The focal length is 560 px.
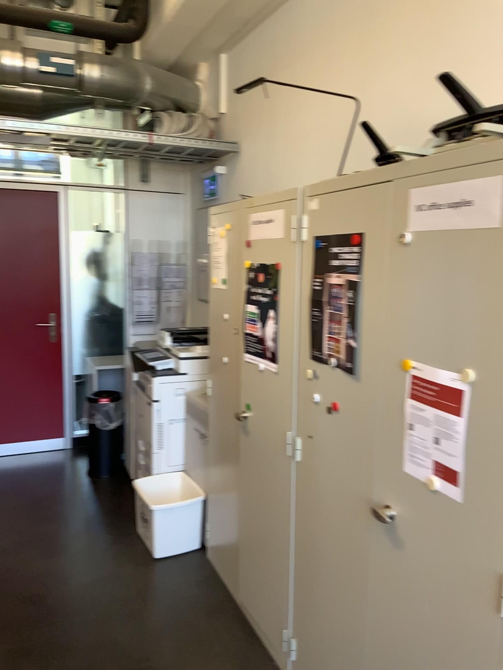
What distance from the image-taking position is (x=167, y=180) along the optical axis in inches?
187

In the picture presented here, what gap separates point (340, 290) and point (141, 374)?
82.3 inches

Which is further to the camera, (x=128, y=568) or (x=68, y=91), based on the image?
(x=68, y=91)

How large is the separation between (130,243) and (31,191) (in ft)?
2.84

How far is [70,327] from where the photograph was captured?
15.4 ft

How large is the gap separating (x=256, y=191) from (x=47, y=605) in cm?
249

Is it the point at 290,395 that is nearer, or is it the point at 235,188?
the point at 290,395

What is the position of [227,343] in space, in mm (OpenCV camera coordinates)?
(-107, 37, 2556)

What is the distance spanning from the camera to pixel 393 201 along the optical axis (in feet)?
4.75

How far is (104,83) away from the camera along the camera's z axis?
3407mm

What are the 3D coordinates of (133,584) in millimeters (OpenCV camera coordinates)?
(-586, 1241, 2798)

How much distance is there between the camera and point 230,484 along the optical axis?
2601 millimetres

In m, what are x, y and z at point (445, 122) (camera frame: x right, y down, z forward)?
(0.49, -0.54, 1.41)

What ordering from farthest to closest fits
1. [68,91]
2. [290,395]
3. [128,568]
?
1. [68,91]
2. [128,568]
3. [290,395]

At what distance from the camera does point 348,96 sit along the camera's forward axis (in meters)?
2.50

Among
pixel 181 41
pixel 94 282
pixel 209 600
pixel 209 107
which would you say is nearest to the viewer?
pixel 209 600

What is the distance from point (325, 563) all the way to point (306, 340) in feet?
2.42

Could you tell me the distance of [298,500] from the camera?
2.00 m

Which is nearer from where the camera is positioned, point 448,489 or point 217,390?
point 448,489

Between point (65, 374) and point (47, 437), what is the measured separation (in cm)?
55

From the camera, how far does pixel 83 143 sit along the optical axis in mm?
3669

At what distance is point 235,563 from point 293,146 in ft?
6.92

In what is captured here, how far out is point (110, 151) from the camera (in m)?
3.83
